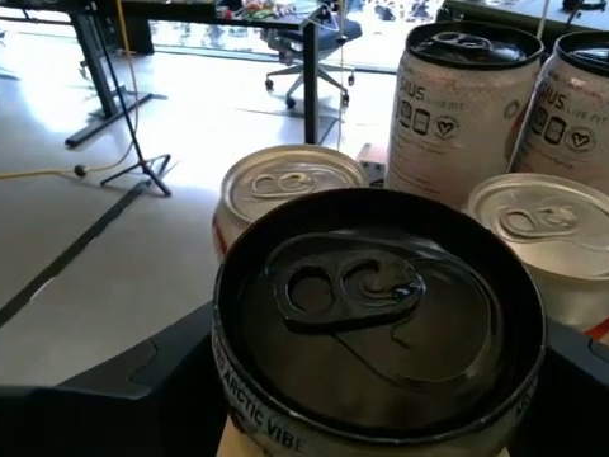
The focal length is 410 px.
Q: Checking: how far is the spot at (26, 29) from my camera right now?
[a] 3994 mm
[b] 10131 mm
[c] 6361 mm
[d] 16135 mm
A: [a]
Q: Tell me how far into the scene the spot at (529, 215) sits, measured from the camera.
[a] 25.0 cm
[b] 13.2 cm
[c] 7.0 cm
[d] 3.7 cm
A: [b]
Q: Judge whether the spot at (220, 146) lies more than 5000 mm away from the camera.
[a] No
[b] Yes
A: [a]
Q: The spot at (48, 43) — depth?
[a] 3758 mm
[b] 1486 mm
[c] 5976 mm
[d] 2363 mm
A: [a]
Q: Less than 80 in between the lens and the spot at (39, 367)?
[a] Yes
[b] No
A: [a]
